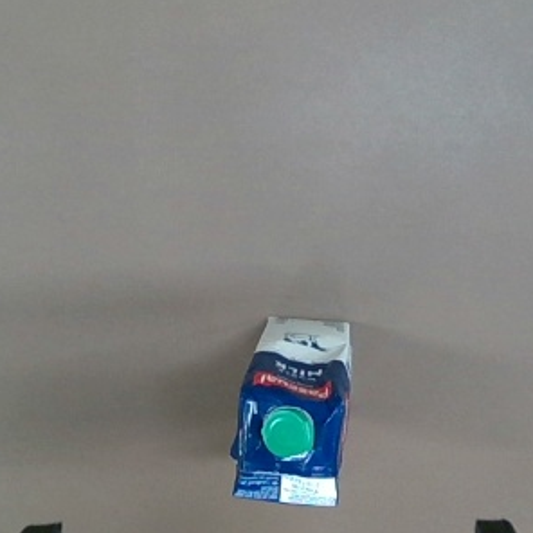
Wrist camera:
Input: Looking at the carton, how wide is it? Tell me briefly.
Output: I'd put it at 7.0cm.
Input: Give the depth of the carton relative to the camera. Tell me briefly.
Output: Roughly 44.5cm.
